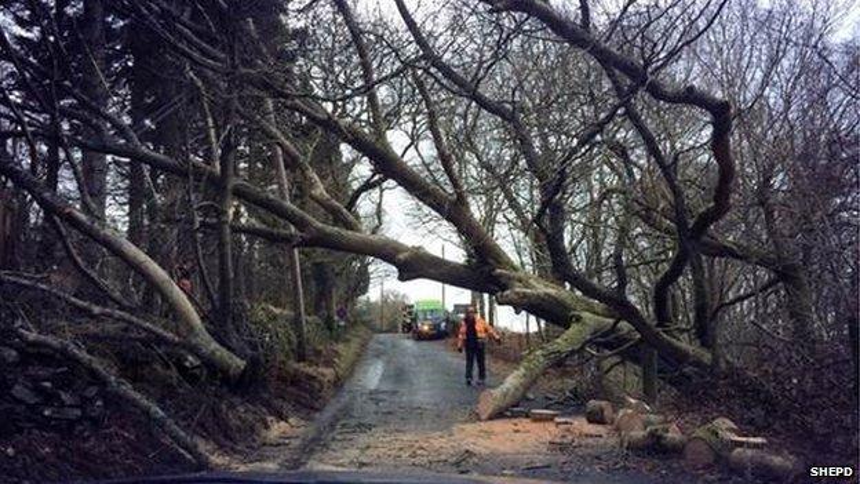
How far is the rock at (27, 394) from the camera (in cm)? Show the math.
Opposite edges: (12, 386), (38, 404)
True span ≈ 31.1 cm
Apparent span = sqrt((38 - 12)^2 + (404 - 386)^2) = 32 px
Focal length ≈ 970 px
Distance from the camera = focal length * true span / apparent span = 970 * 31.1 / 32 = 942.7 cm
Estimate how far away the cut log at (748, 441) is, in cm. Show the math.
Opposite edges: (729, 441), (768, 443)
True span ≈ 40.1 cm
Apparent span = sqrt((768 - 729)^2 + (443 - 441)^2) = 39 px
Distance from the camera = focal length * true span / apparent span = 970 * 40.1 / 39 = 997.4 cm
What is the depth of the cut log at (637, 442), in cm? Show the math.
Opposite edges: (621, 440), (650, 440)
True span ≈ 34.7 cm
Apparent span = 650 - 621 = 29 px
Distance from the camera = focal length * true span / apparent span = 970 * 34.7 / 29 = 1160.7 cm
